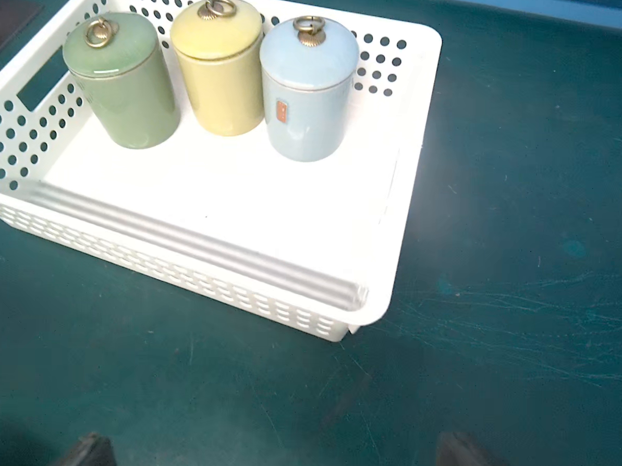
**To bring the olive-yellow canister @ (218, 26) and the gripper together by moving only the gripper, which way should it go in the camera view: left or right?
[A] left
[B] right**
A

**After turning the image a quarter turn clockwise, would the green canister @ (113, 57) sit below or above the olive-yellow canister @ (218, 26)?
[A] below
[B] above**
B

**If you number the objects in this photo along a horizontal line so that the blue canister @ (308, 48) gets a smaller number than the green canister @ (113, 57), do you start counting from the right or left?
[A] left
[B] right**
B

